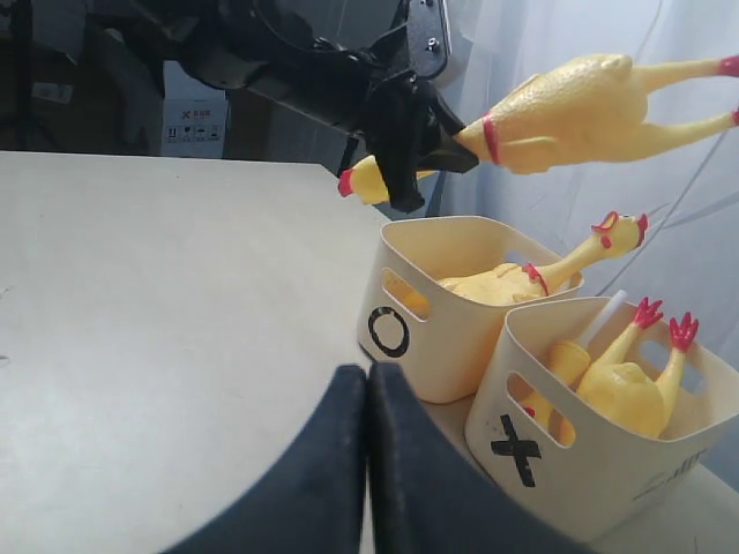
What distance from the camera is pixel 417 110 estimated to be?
407 millimetres

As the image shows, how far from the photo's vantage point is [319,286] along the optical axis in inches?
30.32

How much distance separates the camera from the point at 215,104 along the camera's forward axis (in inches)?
69.74

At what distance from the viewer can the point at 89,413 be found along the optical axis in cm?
48.7

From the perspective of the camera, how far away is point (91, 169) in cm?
88.8

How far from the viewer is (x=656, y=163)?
83.2cm

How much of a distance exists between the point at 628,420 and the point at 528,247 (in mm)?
279

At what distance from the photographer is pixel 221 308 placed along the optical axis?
667 mm

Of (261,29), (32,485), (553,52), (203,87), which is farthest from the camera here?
(203,87)

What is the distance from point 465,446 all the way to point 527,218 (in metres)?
0.57

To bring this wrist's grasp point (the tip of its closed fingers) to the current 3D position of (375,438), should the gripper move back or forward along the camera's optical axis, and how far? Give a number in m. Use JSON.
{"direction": "back", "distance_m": 0.025}

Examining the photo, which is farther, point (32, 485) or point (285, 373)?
point (285, 373)

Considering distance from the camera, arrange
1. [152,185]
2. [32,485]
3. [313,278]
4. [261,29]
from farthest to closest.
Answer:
[152,185], [313,278], [32,485], [261,29]

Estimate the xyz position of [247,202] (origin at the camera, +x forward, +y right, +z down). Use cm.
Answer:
(94.2, -19.9, -8.3)

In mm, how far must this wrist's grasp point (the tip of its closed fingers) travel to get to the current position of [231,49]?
306

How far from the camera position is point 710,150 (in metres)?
0.77

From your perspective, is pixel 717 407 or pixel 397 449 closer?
pixel 397 449

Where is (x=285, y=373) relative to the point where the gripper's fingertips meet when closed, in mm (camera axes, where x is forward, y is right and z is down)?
(479, -86, 95)

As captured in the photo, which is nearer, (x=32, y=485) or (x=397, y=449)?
(x=397, y=449)

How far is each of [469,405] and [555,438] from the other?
0.13 metres

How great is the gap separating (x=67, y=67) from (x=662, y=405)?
2043 millimetres

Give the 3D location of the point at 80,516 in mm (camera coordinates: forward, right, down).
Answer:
(407, -204, 187)

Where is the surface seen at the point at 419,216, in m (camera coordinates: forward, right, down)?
(1.469, 0.135, -0.094)

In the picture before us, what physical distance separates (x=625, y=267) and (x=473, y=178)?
443 millimetres

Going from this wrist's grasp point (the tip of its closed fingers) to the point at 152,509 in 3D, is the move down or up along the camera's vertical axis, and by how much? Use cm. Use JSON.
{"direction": "down", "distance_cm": 15.9}

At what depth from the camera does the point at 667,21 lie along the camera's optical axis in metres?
0.80

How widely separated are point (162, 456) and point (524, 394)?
320 millimetres
